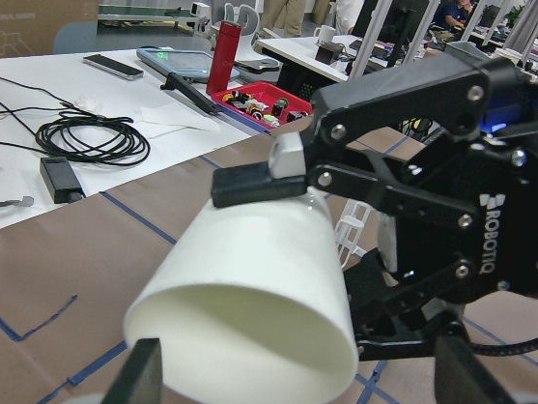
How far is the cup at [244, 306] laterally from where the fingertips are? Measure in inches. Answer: 0.9 inches to the left
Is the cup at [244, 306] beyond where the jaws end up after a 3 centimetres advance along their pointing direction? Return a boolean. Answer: True
